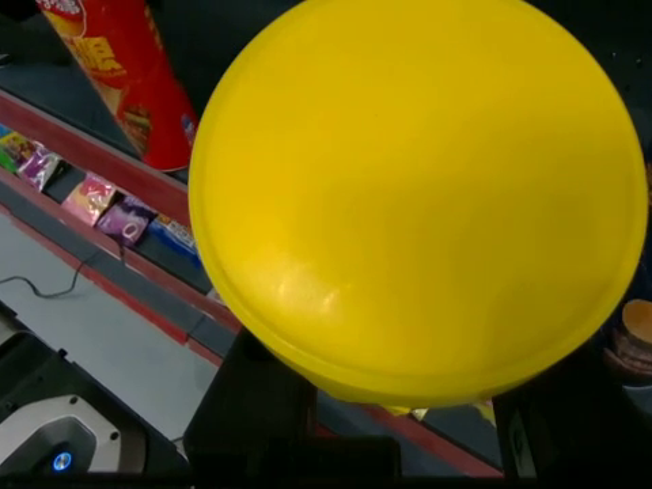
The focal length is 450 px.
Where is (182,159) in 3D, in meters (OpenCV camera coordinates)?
(-0.128, -0.075, 0.407)

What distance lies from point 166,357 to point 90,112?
0.93 metres

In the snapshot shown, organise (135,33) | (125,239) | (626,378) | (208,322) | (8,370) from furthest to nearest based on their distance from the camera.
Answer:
1. (208,322)
2. (125,239)
3. (8,370)
4. (135,33)
5. (626,378)

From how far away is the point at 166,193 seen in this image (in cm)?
43.0

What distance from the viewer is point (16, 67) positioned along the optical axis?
1.839ft

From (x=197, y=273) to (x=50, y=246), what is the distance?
0.92 metres

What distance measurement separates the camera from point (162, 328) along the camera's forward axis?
1282 mm

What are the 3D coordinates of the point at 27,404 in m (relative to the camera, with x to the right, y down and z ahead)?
(-0.287, 0.154, 0.450)

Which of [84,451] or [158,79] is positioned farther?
[84,451]

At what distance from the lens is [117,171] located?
1.519ft

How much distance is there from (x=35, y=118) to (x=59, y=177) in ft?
1.92

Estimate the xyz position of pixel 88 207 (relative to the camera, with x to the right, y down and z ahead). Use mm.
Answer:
(-494, -77, 966)

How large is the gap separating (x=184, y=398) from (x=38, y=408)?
818 mm

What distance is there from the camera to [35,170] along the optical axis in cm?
101.4

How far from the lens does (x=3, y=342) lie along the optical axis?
46.7cm

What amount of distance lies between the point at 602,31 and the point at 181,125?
38.6cm

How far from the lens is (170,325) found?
49.42 inches

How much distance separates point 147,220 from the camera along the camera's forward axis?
3.008 feet

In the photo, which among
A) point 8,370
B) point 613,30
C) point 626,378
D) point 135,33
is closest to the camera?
point 626,378

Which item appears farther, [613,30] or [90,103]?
[90,103]

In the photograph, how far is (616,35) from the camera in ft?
1.27

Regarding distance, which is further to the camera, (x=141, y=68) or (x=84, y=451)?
(x=84, y=451)
